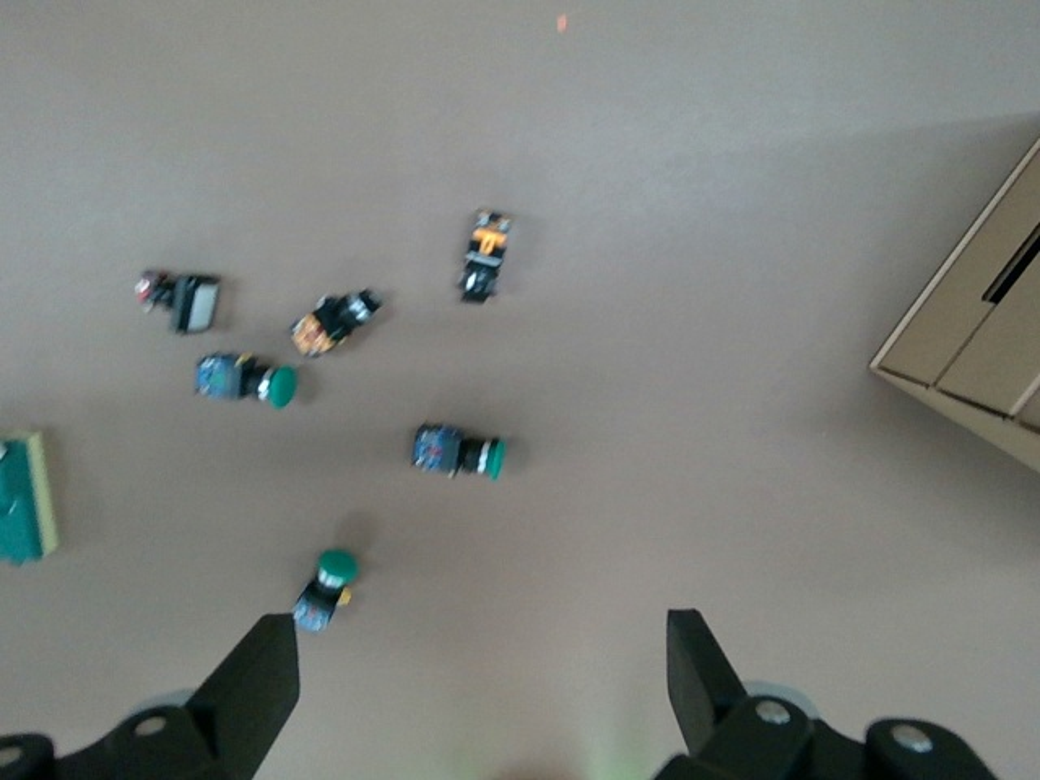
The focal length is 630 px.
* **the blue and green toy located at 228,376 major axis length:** 8.4 cm
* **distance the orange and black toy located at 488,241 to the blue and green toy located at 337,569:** 33.3 cm
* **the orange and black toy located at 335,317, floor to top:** 2.7 cm
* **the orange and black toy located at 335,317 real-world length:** 8.0 cm
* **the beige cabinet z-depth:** 44.8 cm
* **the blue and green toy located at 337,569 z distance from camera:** 58.7 cm
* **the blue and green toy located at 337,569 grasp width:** 3.9 cm
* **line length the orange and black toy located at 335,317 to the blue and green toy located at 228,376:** 11.0 cm
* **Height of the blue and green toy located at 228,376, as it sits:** 3.3 cm
